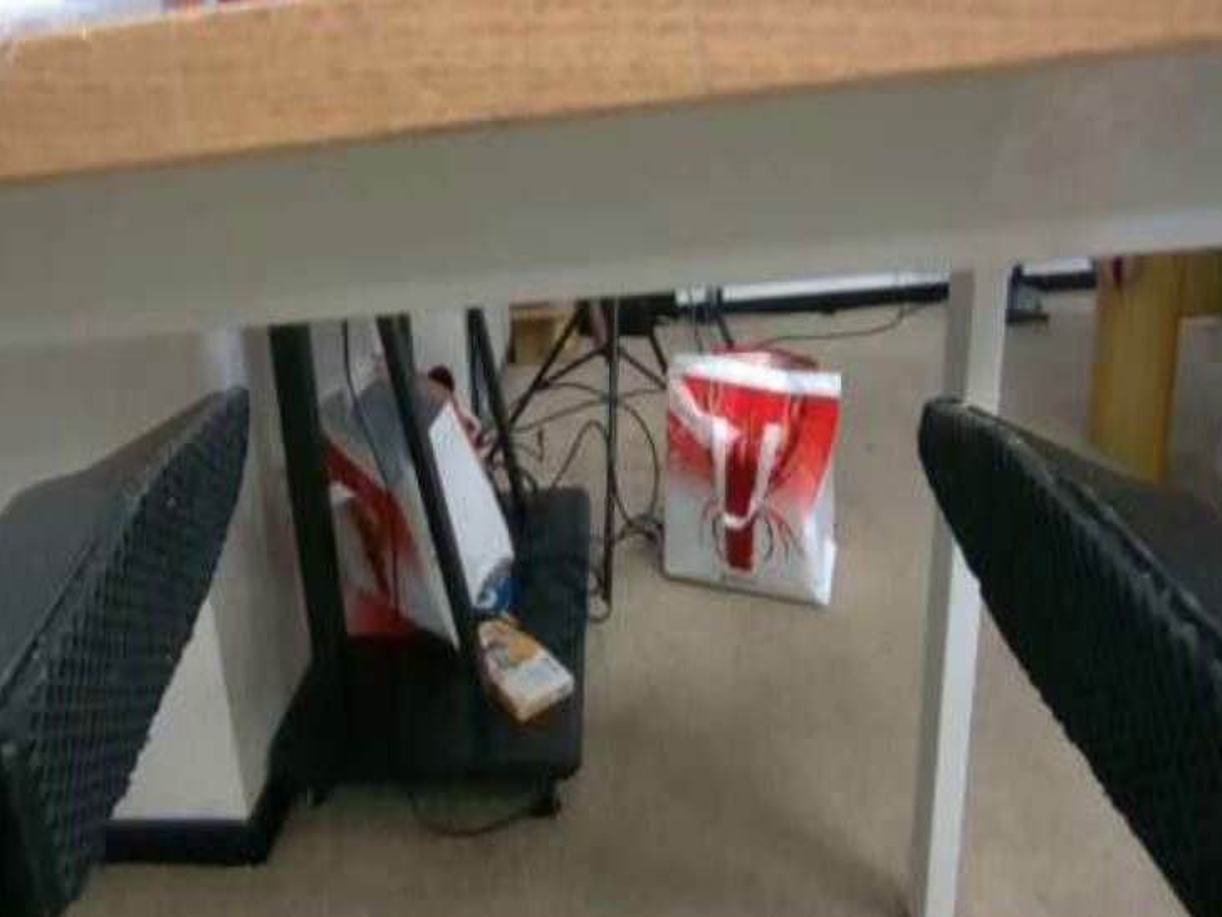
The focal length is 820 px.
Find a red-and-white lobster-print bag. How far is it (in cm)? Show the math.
Position in the image: (752, 415)
Endpoints: (667, 473), (831, 478)
Apparent span = sqrt((831 - 667)**2 + (478 - 473)**2) = 164 px
Physical span ~ 27.3 cm
Depth = focal length * physical span / apparent span = 820 * 27.3 / 164 = 136.5 cm
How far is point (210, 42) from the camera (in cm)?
14.3
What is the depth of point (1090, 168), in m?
0.201
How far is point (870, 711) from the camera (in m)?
1.167
